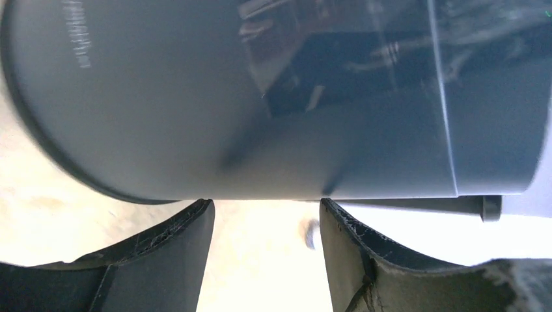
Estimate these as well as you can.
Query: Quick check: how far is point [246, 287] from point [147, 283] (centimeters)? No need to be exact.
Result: about 31 centimeters
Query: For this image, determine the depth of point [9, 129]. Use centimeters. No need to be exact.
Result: about 18 centimeters
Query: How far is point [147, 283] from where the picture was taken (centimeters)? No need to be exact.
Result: about 7 centimeters
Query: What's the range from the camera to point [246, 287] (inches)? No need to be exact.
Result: about 14 inches
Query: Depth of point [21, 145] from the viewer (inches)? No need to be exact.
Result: about 7 inches
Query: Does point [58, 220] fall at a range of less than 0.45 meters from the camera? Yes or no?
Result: yes
